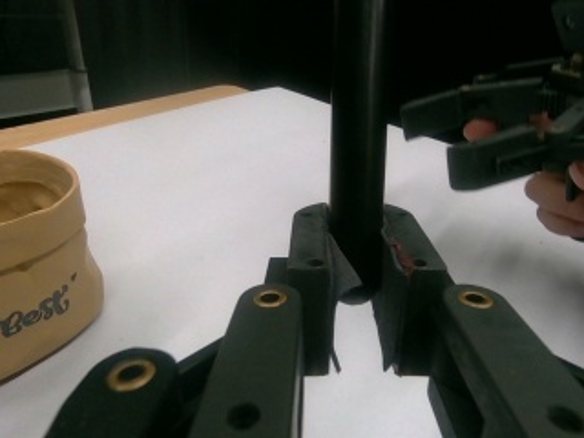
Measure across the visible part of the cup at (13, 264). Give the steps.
Real size ≈ 10.1 cm
Edge pixels: (13, 150), (13, 375)
Apparent size = 375 - 150 = 225 px
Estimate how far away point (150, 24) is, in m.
1.993
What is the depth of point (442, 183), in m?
0.404
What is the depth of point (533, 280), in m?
0.287
